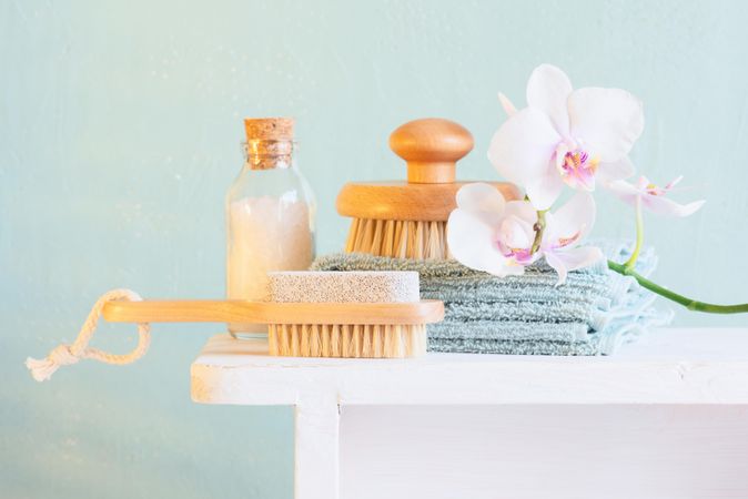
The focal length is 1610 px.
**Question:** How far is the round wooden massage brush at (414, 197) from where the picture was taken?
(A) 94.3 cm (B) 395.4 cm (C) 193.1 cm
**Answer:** (A) 94.3 cm

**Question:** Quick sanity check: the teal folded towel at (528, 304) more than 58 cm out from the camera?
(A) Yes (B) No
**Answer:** (A) Yes

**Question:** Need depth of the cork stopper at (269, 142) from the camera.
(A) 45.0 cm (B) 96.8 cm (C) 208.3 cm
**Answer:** (B) 96.8 cm

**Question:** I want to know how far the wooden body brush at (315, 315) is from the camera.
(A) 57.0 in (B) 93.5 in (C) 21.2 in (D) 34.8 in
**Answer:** (D) 34.8 in

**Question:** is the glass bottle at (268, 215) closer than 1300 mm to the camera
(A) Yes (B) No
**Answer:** (A) Yes

